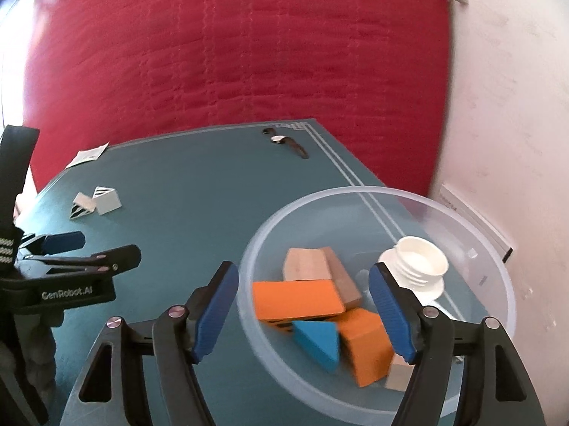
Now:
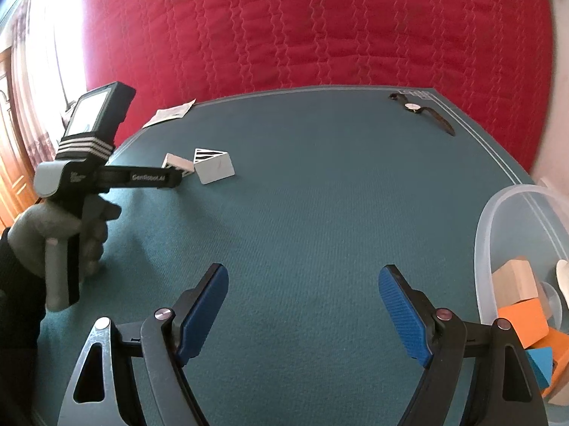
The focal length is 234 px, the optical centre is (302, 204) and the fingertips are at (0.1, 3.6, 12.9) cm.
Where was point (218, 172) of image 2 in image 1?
[109, 205]
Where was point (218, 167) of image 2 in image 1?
[109, 201]
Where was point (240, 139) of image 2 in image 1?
[134, 177]
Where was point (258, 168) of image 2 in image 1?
[138, 200]
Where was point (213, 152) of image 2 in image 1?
[106, 189]
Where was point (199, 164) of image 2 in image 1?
[96, 199]
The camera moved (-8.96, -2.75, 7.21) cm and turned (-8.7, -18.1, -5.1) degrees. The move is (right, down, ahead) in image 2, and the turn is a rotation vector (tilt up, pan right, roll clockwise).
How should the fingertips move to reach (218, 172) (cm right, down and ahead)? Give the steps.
In image 1: (109, 205)
Lens distortion: too large to triangulate
Estimated depth ≈ 25.0 cm
Right of the camera ≈ -9.6 cm
Down from the camera ≈ -3.6 cm
From the fingertips = (right, down, depth) − fingertips = (-9.6, -3.6, 25.0) − (0.1, 3.6, 12.9) = (-9.7, -7.2, 12.1) cm
Between the fingers? no
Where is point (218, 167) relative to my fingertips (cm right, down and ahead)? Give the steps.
In image 1: (109, 201)
Lens distortion: too large to triangulate
Estimated depth ≈ 24.6 cm
Right of the camera ≈ -9.4 cm
Down from the camera ≈ -4.1 cm
From the fingertips = (right, down, depth) − fingertips = (-9.4, -4.1, 24.6) − (0.1, 3.6, 12.9) = (-9.5, -7.7, 11.7) cm
Between the fingers? no
